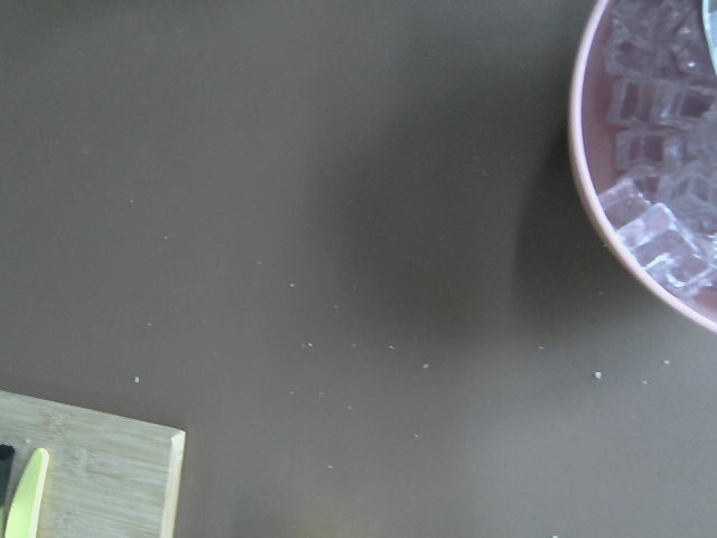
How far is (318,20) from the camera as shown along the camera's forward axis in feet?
1.07

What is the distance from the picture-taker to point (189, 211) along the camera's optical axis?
34.2 cm

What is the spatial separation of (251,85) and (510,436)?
0.27m

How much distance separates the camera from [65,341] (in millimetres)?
359

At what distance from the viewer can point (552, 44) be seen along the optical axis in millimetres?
302

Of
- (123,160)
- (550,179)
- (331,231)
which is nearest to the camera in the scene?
(550,179)

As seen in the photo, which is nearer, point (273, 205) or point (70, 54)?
point (273, 205)

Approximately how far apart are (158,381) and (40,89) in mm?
219

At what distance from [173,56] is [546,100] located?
239 mm

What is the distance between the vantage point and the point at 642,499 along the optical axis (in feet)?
0.98

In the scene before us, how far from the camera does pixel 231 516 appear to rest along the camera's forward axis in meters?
0.34

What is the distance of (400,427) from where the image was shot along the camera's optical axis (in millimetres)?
322

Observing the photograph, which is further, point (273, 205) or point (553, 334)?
point (273, 205)

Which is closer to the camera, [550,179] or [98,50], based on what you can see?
[550,179]

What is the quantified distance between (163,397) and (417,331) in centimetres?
17.7

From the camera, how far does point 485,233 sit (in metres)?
0.31

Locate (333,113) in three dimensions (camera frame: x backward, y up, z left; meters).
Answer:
(-0.325, 0.096, 0.017)

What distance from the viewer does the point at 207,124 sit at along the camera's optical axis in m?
0.34

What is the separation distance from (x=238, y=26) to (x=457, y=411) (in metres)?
0.28

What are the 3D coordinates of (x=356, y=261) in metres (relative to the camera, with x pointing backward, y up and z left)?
(-0.325, 0.004, 0.002)

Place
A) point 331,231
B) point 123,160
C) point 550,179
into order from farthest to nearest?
point 123,160, point 331,231, point 550,179

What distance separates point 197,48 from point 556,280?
0.887ft

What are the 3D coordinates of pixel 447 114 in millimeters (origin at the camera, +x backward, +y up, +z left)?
(-313, 92, -53)
